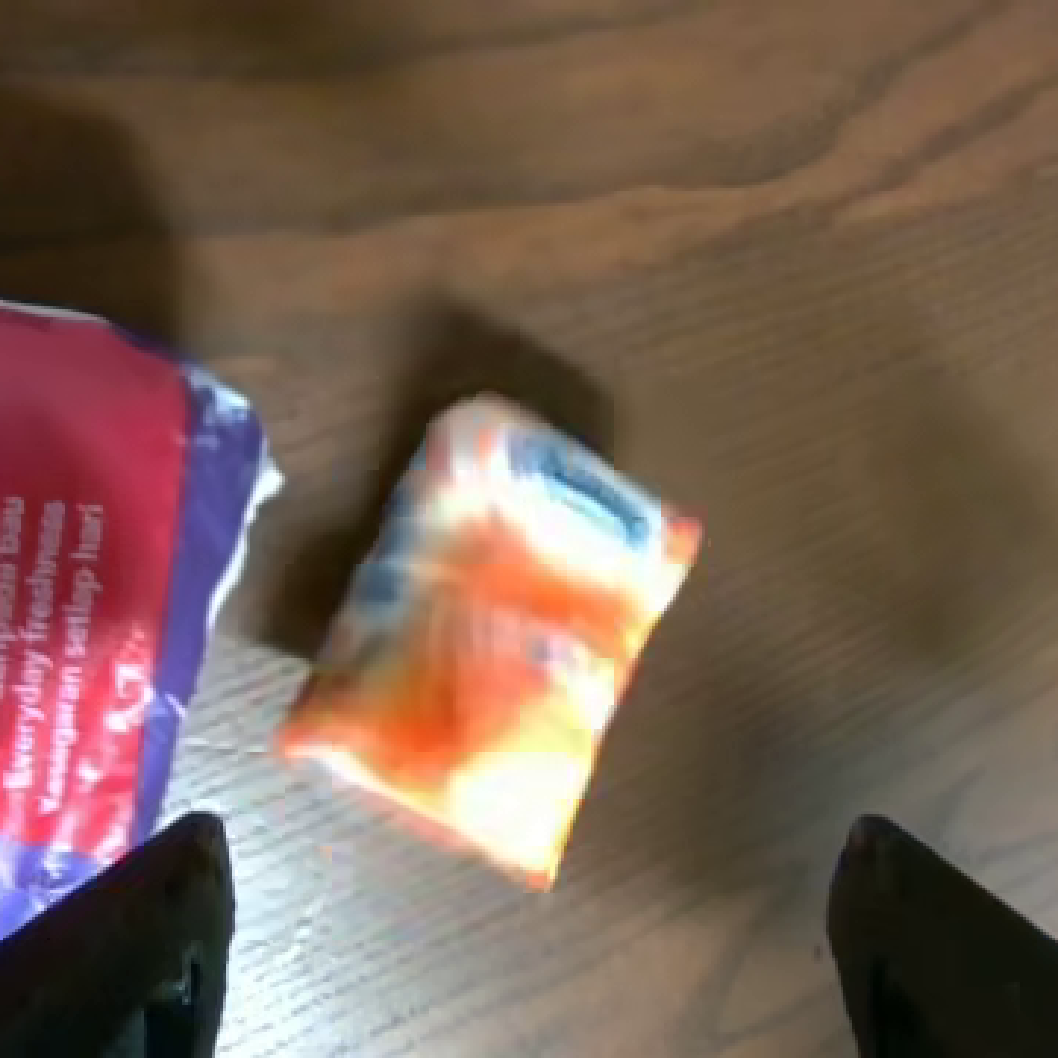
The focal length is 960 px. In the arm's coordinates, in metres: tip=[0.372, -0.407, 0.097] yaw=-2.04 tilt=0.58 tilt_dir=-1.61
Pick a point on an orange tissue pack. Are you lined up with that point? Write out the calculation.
Orange tissue pack: pixel (524, 571)
Going straight down, the gripper lands at: (248, 606)
Gap right in the image ~ 0.040 m
Gap up in the image ~ 0.010 m
Image right, in the arm's axes = (cos(yaw), sin(yaw)) = (cos(-2.04), sin(-2.04)) = (-0.452, -0.892)
Image up, in the arm's axes = (-sin(yaw), cos(yaw)) = (0.892, -0.452)
Move = gap right * image right + gap up * image up = 0.040 * (-0.452, -0.892) + 0.010 * (0.892, -0.452) = (-0.009, -0.040) m
New position = tip + move = (0.372, -0.407) + (-0.009, -0.040) = (0.363, -0.447) m
Distance to move = sqrt((-0.009)**2 + (-0.040)**2) = 0.041 m
Lined up (within 0.02 m)? 0.041 >= 0.02, so no
